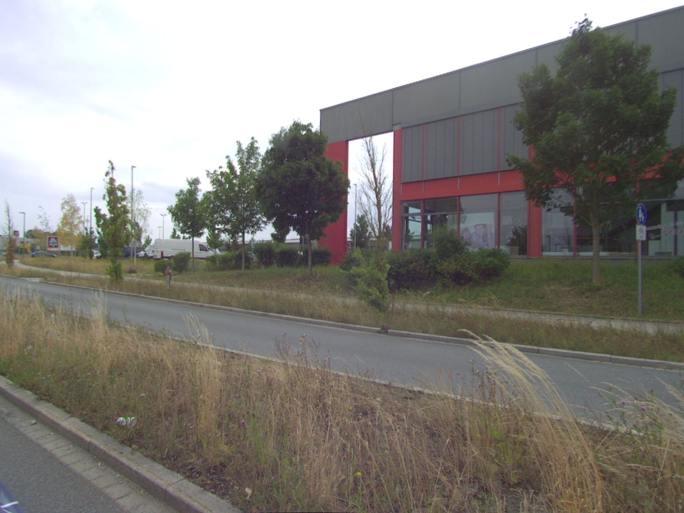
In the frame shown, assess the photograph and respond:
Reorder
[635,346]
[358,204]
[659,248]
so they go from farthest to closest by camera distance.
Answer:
[659,248] → [358,204] → [635,346]

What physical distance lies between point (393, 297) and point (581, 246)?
16602 millimetres

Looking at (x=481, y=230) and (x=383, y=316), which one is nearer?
(x=383, y=316)

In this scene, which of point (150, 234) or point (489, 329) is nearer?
point (489, 329)

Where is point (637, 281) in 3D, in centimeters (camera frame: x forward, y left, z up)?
(1583, -1040, -87)

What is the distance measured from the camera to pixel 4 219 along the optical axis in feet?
102

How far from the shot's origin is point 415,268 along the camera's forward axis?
17.4 meters

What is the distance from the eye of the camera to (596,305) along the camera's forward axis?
14.1 m

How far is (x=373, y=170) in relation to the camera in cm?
1204

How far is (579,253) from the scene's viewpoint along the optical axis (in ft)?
70.5

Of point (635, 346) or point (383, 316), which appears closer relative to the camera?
point (635, 346)

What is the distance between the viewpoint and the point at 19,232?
104 ft

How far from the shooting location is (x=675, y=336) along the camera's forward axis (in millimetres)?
9170

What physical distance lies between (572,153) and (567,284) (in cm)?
475

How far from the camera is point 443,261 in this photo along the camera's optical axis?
57.1ft

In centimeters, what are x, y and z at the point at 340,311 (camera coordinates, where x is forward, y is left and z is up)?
(1116, 4, -139)

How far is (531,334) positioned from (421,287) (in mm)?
9462

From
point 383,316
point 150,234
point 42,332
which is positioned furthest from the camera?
point 150,234

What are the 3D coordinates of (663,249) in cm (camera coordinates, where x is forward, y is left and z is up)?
(1993, -1418, 29)

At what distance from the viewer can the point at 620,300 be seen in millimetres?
14151

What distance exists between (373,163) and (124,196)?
1445 cm

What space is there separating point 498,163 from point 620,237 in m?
7.30

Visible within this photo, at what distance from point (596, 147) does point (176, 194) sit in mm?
23331
